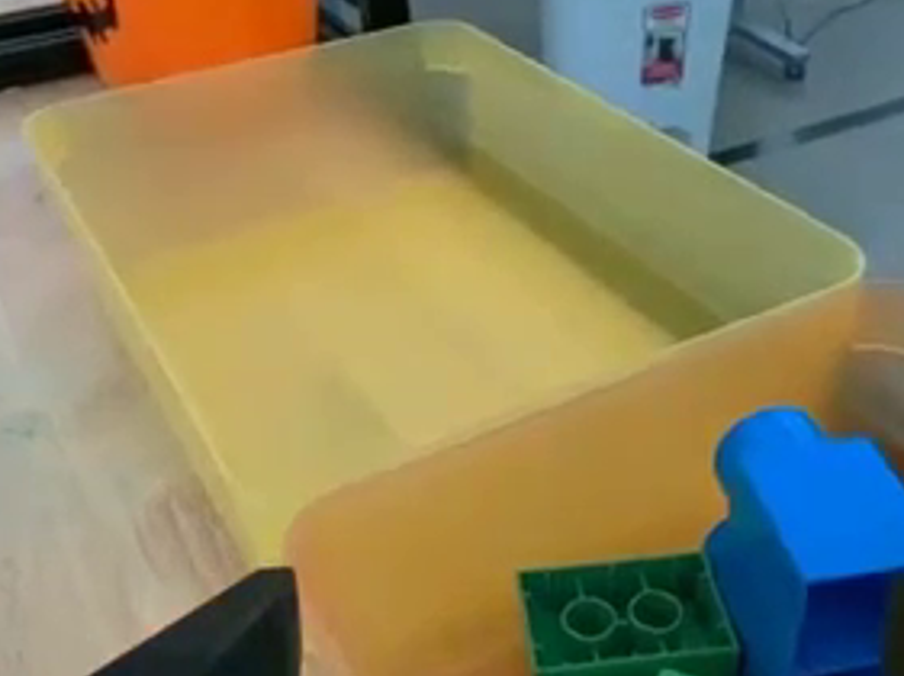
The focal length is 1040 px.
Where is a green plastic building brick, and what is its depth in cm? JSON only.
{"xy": [622, 619], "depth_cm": 26.1}
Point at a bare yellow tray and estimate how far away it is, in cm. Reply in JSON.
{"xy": [403, 236], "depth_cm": 43.3}
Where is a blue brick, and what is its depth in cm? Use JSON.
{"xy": [825, 532], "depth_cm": 21.4}
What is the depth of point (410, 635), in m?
0.256
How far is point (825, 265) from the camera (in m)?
0.299
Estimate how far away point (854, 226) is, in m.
2.162
